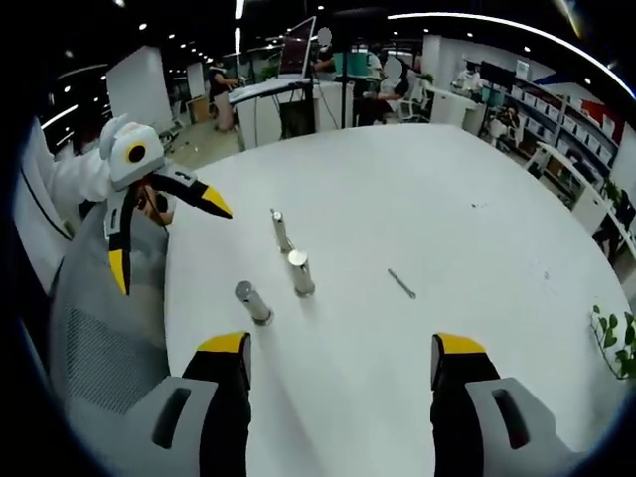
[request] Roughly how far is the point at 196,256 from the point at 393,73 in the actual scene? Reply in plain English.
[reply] Straight line: 263.2 centimeters.
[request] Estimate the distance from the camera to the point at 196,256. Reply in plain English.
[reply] The depth is 28.9 centimeters.
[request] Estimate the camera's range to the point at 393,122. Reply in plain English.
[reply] Looks like 202.7 centimeters.
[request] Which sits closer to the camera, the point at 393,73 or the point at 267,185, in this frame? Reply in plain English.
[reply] The point at 267,185 is nearer.
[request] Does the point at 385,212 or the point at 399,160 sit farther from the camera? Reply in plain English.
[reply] The point at 399,160 is the more distant one.
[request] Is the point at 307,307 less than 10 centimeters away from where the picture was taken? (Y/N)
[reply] N
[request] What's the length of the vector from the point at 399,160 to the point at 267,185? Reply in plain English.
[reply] 32.3 centimeters or so.
